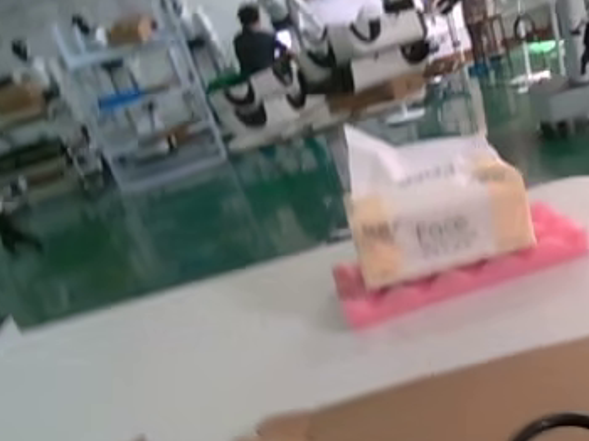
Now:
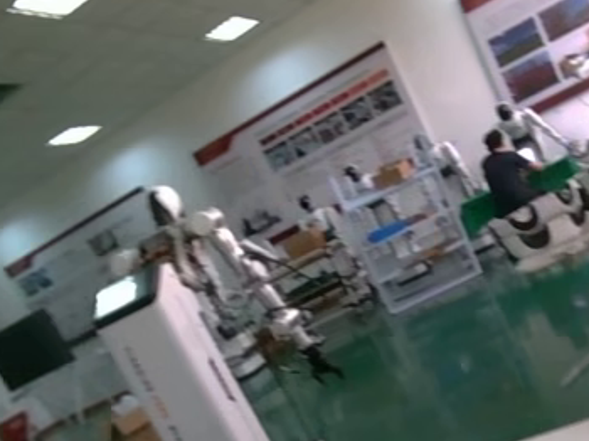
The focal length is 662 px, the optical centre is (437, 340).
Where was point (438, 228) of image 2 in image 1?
[184, 104]
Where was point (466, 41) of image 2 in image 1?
out of view
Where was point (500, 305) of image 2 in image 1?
[247, 195]
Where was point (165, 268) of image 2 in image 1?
out of view
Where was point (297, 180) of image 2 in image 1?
[10, 21]
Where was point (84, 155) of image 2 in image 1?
out of view
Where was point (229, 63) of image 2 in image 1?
out of view
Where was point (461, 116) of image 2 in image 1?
out of view
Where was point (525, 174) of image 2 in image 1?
[280, 59]
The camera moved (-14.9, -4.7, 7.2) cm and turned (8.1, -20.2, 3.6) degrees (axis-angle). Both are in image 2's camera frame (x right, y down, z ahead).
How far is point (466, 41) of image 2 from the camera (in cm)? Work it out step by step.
In image 1: out of view, so can't triangulate
Depth ≈ 593.3 cm
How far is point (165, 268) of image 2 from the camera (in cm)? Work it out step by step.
In image 1: out of view, so can't triangulate
Depth ≈ 244.8 cm
